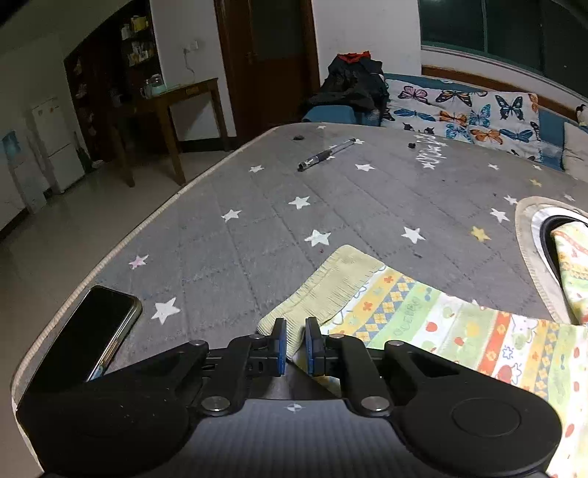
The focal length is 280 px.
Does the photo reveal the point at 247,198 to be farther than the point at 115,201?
No

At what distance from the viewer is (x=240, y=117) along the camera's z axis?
2.293 metres

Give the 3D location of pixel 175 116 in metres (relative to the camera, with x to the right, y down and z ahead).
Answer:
(-1.303, -1.540, 2.464)

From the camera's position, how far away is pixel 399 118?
1.474 meters

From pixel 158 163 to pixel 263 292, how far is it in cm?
308.1

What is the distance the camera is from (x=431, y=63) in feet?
5.565

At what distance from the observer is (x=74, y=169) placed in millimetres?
2893

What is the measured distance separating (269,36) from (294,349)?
2.481 m

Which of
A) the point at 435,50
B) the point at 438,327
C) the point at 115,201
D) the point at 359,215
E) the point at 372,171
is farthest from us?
the point at 115,201

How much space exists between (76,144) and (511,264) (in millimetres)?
4707

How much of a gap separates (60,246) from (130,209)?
0.765 m

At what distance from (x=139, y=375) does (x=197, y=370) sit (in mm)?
20

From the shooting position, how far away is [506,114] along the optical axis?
1.194 metres

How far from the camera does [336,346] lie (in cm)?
10.6

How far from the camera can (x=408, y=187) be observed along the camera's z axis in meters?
0.304

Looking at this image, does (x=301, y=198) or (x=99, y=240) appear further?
(x=99, y=240)

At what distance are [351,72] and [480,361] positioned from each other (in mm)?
1609

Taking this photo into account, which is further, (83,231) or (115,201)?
(115,201)

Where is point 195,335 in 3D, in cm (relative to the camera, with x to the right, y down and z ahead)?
(-7.1, 5.5, 17.9)

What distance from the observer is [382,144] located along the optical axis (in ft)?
1.394

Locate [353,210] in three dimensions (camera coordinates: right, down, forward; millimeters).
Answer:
(60, -48, 274)

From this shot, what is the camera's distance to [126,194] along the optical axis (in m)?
2.193

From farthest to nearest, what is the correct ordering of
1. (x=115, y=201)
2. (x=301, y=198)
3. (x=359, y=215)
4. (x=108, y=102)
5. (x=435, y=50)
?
(x=108, y=102), (x=115, y=201), (x=435, y=50), (x=301, y=198), (x=359, y=215)
